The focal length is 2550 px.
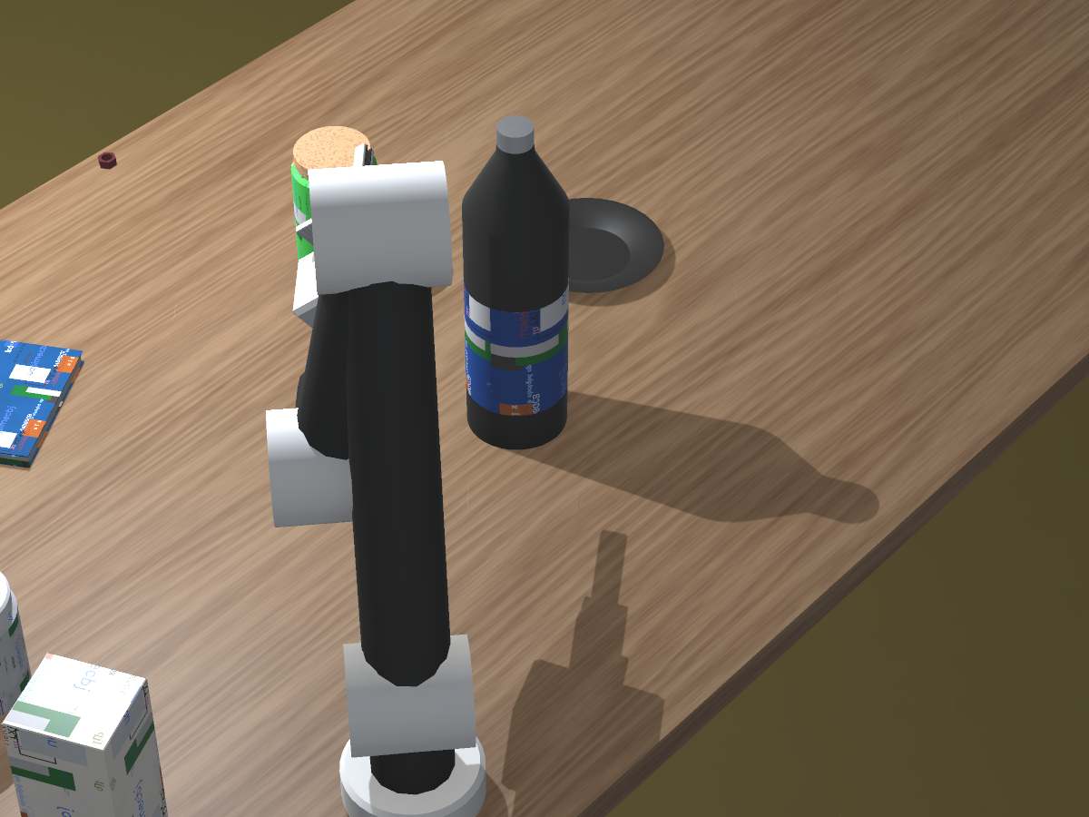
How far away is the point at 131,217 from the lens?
2.443 meters

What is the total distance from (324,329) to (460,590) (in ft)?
1.368

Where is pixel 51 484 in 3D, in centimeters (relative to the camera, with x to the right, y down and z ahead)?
(-42.0, 6.5, 217.0)

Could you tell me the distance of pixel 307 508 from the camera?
1.776m

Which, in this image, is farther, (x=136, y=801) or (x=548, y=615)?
(x=548, y=615)

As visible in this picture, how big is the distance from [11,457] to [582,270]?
0.557m

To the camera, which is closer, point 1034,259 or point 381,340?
point 381,340

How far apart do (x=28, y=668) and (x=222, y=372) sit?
0.392 metres

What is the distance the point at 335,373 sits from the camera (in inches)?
68.14

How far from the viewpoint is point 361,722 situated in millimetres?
1808

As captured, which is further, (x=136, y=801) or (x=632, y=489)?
(x=632, y=489)

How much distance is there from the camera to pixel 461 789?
188.0cm

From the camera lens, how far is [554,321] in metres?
2.124

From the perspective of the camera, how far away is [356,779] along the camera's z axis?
188.7 centimetres

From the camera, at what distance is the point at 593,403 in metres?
2.247

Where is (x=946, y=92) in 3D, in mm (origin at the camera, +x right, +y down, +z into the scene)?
(410, -323, 2600)

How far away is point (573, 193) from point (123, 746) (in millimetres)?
914
